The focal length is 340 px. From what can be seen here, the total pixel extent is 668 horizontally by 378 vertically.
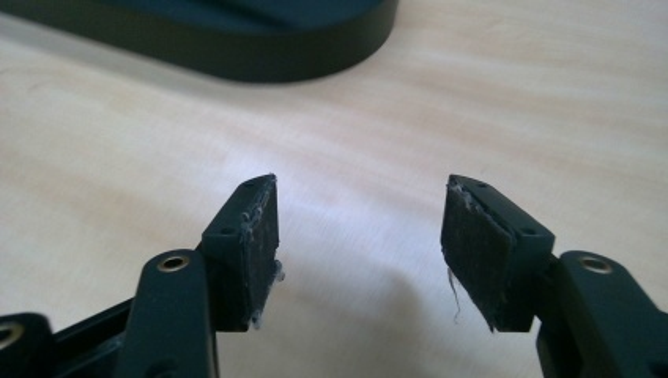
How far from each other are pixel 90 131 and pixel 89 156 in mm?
14

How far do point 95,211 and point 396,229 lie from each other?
11.4 centimetres

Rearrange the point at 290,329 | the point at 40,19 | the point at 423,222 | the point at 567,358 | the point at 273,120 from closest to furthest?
the point at 567,358 → the point at 290,329 → the point at 423,222 → the point at 273,120 → the point at 40,19

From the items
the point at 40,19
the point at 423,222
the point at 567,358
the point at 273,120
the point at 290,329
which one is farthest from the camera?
the point at 40,19

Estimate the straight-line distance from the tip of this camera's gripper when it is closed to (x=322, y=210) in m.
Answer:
0.025

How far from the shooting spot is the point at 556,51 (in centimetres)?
19.7

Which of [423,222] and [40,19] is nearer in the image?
[423,222]

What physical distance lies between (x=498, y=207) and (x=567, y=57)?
171 mm

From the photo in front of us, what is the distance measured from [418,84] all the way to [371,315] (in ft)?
0.386

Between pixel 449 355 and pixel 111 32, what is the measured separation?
0.204 metres

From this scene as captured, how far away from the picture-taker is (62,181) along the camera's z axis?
0.441 feet

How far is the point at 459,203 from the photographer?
89 mm

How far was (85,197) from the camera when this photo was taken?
0.132 m

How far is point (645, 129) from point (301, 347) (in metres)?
0.192

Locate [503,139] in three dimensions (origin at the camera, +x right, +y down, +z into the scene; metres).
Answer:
(0.079, -0.023, 0.159)

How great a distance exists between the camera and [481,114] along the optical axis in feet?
0.546

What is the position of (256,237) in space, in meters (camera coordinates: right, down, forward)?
(-0.017, 0.011, 0.076)

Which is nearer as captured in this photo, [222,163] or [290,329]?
[290,329]

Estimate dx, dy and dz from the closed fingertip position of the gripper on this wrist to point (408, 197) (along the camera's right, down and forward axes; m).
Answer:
(0.022, -0.003, 0.027)

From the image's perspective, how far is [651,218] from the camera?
0.464 feet

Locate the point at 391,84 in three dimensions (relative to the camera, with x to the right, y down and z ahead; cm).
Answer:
(2.9, -5.3, 17.4)

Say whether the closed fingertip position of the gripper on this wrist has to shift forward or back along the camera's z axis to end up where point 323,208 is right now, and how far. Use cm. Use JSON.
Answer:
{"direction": "forward", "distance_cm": 2.2}

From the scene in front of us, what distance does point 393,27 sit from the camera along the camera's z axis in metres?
0.197

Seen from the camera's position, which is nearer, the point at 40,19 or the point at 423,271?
the point at 423,271

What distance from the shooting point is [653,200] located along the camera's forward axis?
14.6 centimetres

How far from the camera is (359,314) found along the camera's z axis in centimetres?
11.4

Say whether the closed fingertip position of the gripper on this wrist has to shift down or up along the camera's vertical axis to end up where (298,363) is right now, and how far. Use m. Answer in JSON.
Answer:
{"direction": "down", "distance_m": 0.047}
